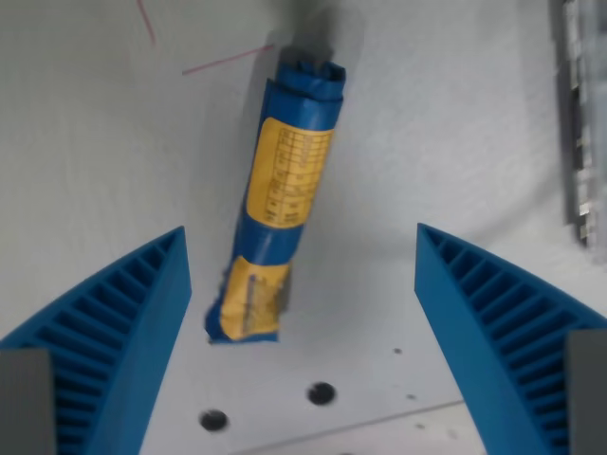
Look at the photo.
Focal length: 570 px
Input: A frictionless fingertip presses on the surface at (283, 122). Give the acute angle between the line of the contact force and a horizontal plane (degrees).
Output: 56
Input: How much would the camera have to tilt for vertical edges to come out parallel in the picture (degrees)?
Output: 64
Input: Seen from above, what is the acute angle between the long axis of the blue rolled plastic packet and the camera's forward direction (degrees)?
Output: 16
